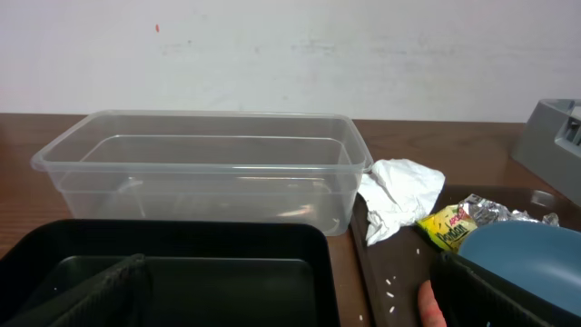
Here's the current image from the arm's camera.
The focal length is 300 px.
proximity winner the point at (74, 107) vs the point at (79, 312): The point at (79, 312)
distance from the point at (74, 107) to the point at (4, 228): 34cm
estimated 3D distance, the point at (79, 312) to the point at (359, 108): 60cm
